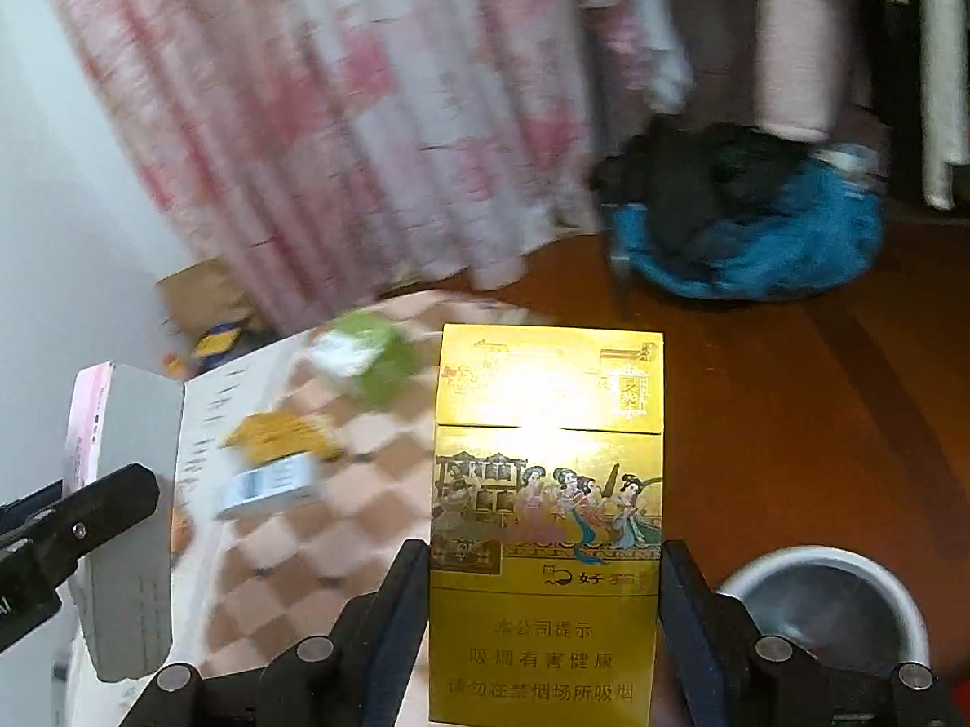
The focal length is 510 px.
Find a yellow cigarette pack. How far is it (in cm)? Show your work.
Location: (547, 521)
Endpoints: (431, 525), (663, 531)
Size in pixels = √((663 - 431)² + (531 - 525)²) = 232 px
Actual size ≈ 5.3 cm
Depth = focal length × actual size / size in pixels = 510 × 5.3 / 232 = 11.7 cm
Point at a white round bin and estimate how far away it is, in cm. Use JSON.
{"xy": [833, 603], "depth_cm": 50.1}
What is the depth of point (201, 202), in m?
0.78
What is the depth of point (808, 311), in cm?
99.5
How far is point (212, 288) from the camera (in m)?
1.09
